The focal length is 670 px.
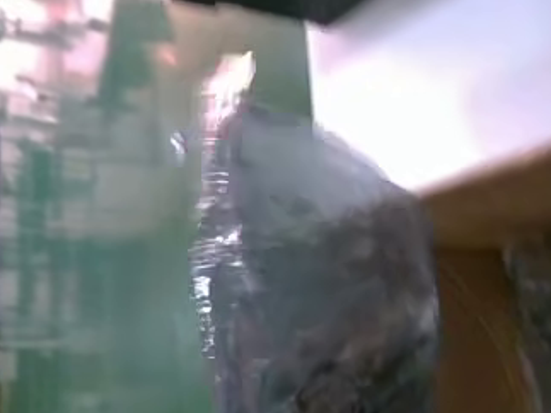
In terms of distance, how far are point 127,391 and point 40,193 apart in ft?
7.199

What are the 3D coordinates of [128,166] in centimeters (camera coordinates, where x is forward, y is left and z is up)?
(343.2, 76.4, 20.8)

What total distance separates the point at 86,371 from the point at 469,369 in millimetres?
3819

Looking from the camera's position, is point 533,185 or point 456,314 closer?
point 533,185

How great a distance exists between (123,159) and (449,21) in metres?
3.131

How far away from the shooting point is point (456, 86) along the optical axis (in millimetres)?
509

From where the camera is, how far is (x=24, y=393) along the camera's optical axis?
5.107m

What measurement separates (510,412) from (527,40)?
0.240 meters

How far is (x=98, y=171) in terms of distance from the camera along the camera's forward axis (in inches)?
151.61

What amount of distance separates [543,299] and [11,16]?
634.7cm

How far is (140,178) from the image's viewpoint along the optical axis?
3.294m

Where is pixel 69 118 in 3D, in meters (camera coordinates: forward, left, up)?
(4.393, 1.385, 0.589)

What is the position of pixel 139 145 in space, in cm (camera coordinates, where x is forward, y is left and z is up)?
(332.7, 68.8, 30.4)

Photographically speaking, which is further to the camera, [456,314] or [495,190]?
[456,314]

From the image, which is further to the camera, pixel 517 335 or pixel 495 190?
pixel 517 335

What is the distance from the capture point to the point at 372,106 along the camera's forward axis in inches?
23.11

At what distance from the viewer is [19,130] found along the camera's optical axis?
564.3 centimetres

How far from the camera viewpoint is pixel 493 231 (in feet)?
1.299

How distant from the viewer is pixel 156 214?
10.304ft

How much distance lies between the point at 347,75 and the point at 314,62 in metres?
0.055

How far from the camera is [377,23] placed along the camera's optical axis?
58.9 cm
